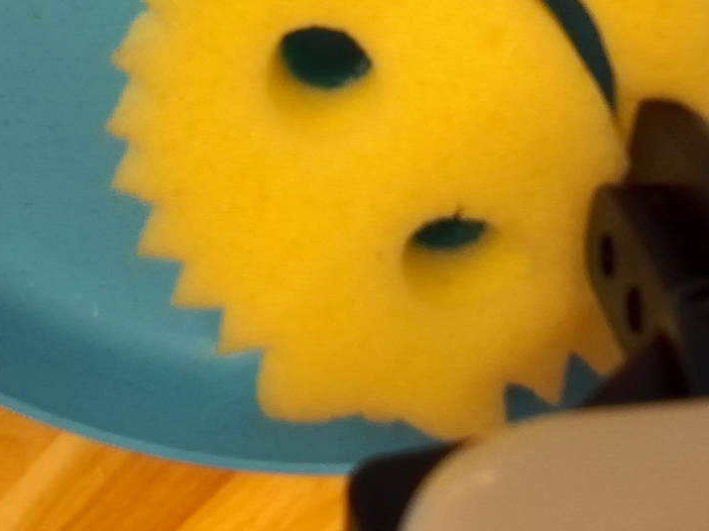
Q: What's the depth of the yellow smiley sponge at (439, 114) in this frame?
A: 0.152 meters or so.
Q: How far from the camera would you say the surface at (335, 34) is?
A: It's roughly 0.165 meters from the lens.
Q: depth from camera for the surface at (262, 147)
A: That's 0.156 meters.
Q: Looking at this photo, is the surface at (520, 15) farther from the camera than the surface at (48, 453)? True or false?
A: False
Q: Distance of the surface at (48, 453) relative to the yellow smiley sponge at (439, 114)?
A: Approximately 0.128 meters.
Q: What's the distance from my viewpoint to the surface at (479, 456)?
A: The camera is 0.079 meters from the surface at (479, 456).
Q: Depth reading at the surface at (592, 83)?
A: About 0.149 meters.
Q: Find the distance between the surface at (177, 333) and the camera.
A: Roughly 0.210 meters from the viewpoint.
